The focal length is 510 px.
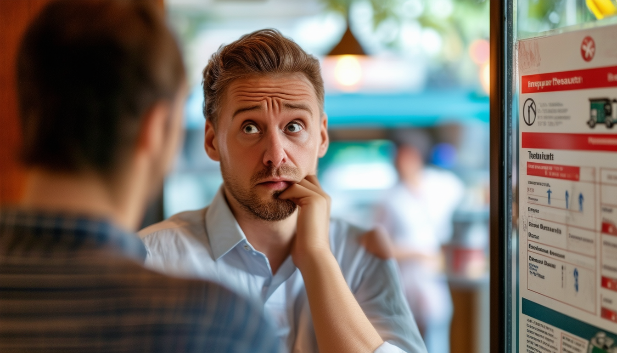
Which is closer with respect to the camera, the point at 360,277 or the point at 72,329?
the point at 72,329

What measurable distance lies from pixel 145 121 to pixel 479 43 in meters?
5.03

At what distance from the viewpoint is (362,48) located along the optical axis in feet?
10.7

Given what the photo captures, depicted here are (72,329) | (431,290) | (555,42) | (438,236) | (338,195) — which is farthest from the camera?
(338,195)

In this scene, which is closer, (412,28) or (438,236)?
(438,236)

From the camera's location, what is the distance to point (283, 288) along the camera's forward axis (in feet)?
4.54

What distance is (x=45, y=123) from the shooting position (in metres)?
0.73

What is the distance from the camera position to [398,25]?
539cm

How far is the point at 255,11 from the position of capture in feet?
20.7

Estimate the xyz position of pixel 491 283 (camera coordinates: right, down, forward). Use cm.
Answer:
(43, 25, 119)

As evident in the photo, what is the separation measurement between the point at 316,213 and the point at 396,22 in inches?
177

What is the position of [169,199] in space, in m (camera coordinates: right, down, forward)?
(-1.27, 0.21, 4.71)

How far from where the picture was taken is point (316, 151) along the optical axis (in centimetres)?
143

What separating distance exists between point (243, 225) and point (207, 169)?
3.50 metres

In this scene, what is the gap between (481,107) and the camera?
3.83m

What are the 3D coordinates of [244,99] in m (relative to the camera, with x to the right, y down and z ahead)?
(-0.16, -0.20, 1.32)

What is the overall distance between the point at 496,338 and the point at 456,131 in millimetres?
3822

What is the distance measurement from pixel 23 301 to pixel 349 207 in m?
4.34

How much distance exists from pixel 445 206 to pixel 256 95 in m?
3.15

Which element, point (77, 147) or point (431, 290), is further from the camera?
point (431, 290)

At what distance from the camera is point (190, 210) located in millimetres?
1532

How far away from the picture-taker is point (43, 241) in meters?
0.72

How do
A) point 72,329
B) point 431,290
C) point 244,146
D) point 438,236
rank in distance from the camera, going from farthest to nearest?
point 438,236, point 431,290, point 244,146, point 72,329
